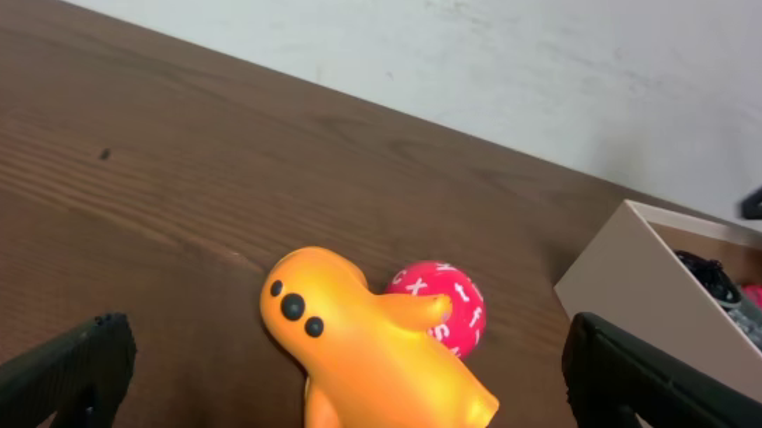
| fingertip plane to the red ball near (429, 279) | 14.9 cm |
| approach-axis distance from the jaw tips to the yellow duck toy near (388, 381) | 8.1 cm |
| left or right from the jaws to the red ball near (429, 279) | Right |
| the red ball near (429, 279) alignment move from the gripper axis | 5.4 cm to the right, 10.3 cm down |
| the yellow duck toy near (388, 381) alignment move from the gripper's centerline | 2.3 cm to the right, 11.0 cm down |
